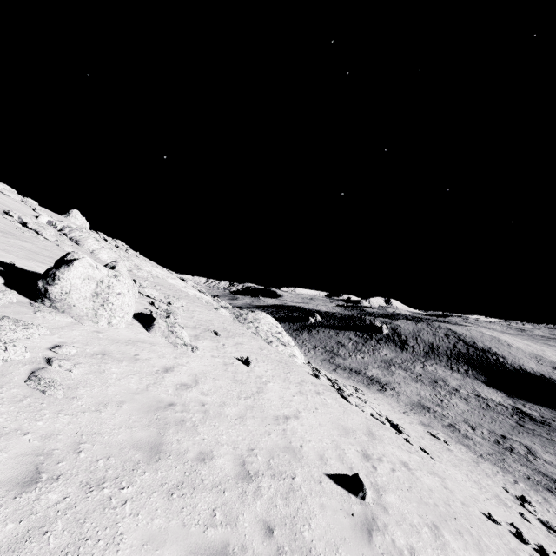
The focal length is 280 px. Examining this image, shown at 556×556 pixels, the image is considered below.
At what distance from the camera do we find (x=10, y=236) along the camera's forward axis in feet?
49.0

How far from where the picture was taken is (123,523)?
14.7 ft

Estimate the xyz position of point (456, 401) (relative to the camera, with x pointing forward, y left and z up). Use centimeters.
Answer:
(4722, -3032, -2103)

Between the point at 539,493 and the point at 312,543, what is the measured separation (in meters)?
27.8

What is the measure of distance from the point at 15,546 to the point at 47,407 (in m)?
2.88

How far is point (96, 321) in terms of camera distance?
414 inches

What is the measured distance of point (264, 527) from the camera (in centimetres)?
553

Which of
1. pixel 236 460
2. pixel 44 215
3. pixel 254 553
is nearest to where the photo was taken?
pixel 254 553

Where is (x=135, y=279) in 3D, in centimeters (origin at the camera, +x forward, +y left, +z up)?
(1975, 1009, -9)

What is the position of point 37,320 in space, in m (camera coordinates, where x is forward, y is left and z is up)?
(8.84, 7.63, -1.34)

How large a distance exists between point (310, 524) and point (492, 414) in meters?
52.0

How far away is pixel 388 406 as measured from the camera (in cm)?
3675

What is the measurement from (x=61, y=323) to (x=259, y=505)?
27.5ft

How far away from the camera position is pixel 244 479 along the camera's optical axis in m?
6.57

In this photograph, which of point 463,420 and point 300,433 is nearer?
point 300,433

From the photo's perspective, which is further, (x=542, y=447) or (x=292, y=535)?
(x=542, y=447)

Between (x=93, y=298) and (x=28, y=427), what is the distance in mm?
5945

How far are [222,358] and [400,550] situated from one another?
31.6 feet

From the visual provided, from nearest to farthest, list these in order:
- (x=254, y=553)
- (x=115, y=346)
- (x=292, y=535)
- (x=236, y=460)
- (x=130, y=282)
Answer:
1. (x=254, y=553)
2. (x=292, y=535)
3. (x=236, y=460)
4. (x=115, y=346)
5. (x=130, y=282)

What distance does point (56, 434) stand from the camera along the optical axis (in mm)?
5438

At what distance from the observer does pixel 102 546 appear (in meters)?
4.05

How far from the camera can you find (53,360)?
287 inches

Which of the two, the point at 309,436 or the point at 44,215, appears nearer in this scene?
the point at 309,436
